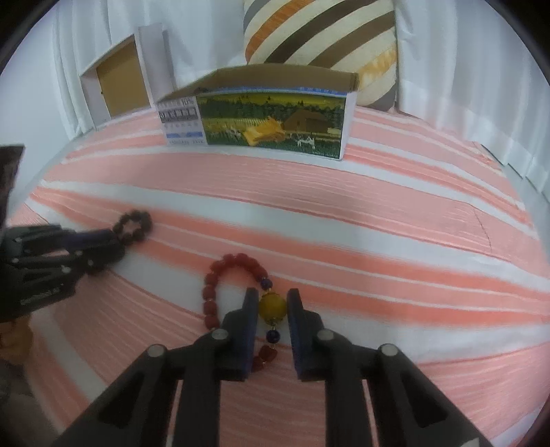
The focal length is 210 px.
Checking: how far is point (286, 309) from my camera right now?
A. 47.8 cm
B. 11.5 cm
C. 23.4 cm
D. 5.6 cm
B.
Is point (177, 273) at a shallower depth than point (111, 219)?
A. No
B. Yes
B.
How much more distant than point (291, 272) is point (147, 240)?
A. 2.6 cm
B. 5.3 cm
A.
Say which is nearer to the lens: point (152, 147) or point (149, 315).
A. point (149, 315)
B. point (152, 147)
A.
How far would I have to move to get from point (147, 240) to point (286, 309) in a straight line?
A. 13.6 cm
B. 51.9 cm
C. 21.2 cm
D. 33.2 cm
A.
Between point (111, 219) and point (177, 273), what's the distance?
A. 8.8 cm
B. 12.9 cm
C. 4.1 cm
D. 6.0 cm
B.
